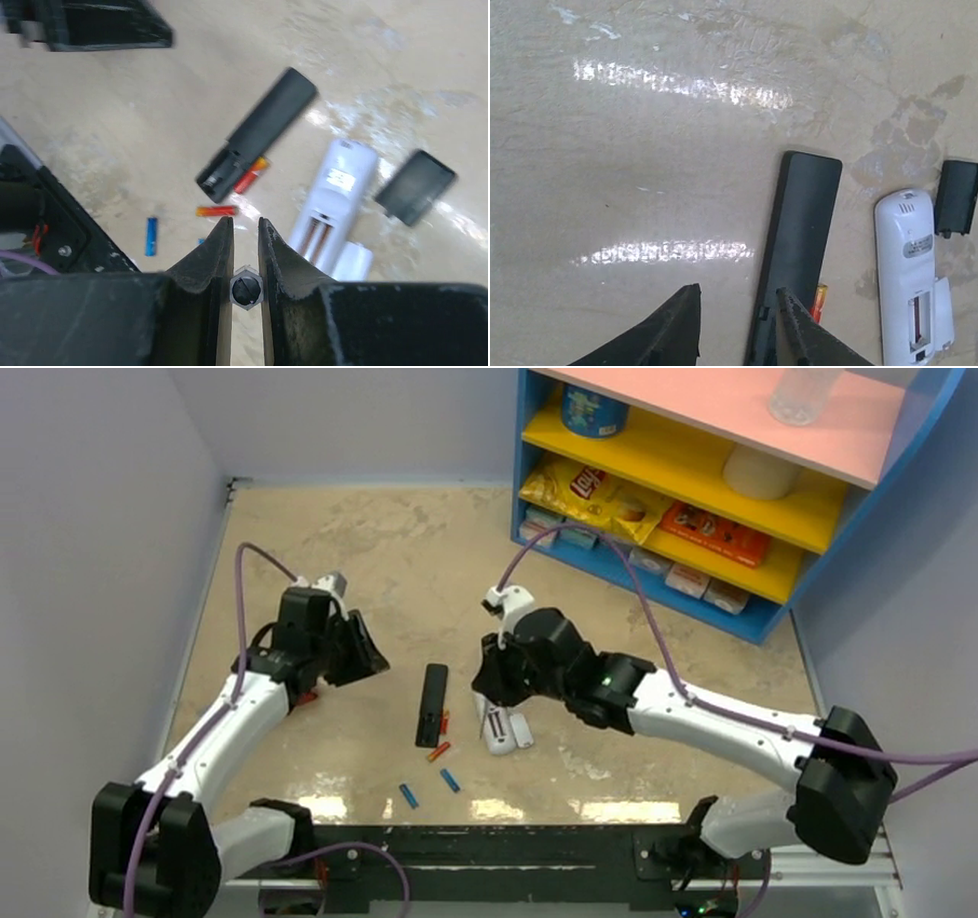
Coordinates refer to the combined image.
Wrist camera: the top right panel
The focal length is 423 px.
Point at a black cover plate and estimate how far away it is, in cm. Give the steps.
Location: (958, 196)
Endpoints: (949, 238), (964, 161)
Apparent size = √((964 - 949)² + (238 - 161)²) = 78 px
Real size ≈ 5.9 cm
Depth = focal length · real size / apparent size = 423 · 5.9 / 78 = 32.0 cm
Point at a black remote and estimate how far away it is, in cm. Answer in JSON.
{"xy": [795, 255], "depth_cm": 25.3}
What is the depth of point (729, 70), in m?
0.222
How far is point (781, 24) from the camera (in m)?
0.229
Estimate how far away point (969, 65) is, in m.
0.300
